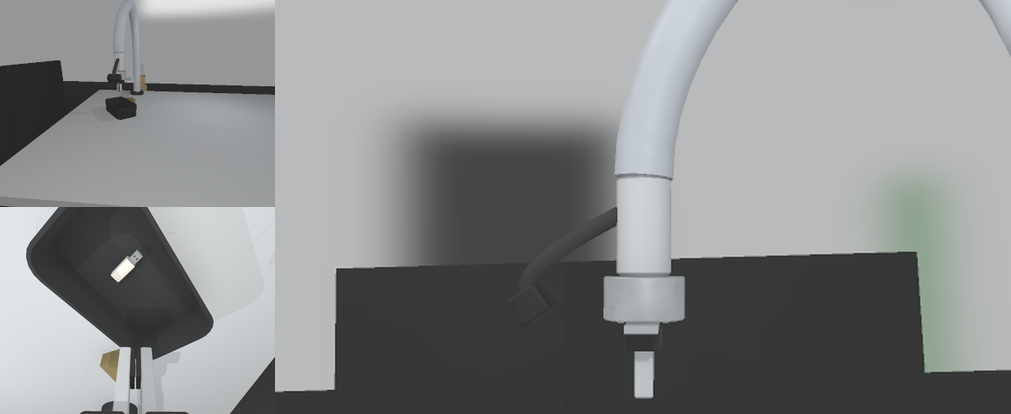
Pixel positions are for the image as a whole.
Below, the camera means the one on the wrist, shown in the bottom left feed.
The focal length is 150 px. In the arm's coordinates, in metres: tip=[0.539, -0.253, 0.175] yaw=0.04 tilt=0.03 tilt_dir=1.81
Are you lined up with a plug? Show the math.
Plug: at (126, 266)
Going straight down, the gripper lands at: (137, 284)
Gap right in the picture: about -0.011 m
Gap up in the picture: about 0.025 m
Picture right, in the arm's axes = (cos(yaw), sin(yaw)) = (cos(0.04), sin(0.04)) = (0.999, 0.040)
Picture up, in the arm's axes = (-sin(yaw), cos(yaw)) = (-0.040, 0.999)
Move = gap right * picture right + gap up * picture up = -0.011 * (0.999, 0.040) + 0.025 * (-0.040, 0.999) = (-0.012, 0.025) m
Goal = tip + move = (0.539, -0.253) + (-0.012, 0.025) = (0.527, -0.228) m
Length of the move = sqrt((-0.012)^2 + 0.025^2) = 0.028 m
Lined up (within 0.02 m)? 0.028 >= 0.02, so no
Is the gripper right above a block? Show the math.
Block: at (111, 363)
Going straight down, the gripper lands at: (137, 284)
Gap right in the picture: about -0.038 m
Gap up in the picture: about -0.124 m
Picture right, in the arm's axes = (cos(yaw), sin(yaw)) = (cos(0.04), sin(0.04)) = (0.999, 0.040)
Picture up, in the arm's axes = (-sin(yaw), cos(yaw)) = (-0.040, 0.999)
Move = gap right * picture right + gap up * picture up = -0.038 * (0.999, 0.040) + (-0.124) * (-0.040, 0.999) = (-0.033, -0.125) m
Goal = tip + move = (0.539, -0.253) + (-0.033, -0.125) = (0.506, -0.378) m
Length of the move = sqrt((-0.033)^2 + (-0.125)^2) = 0.129 m
Lined up (within 0.02 m)? 0.129 >= 0.02, so no
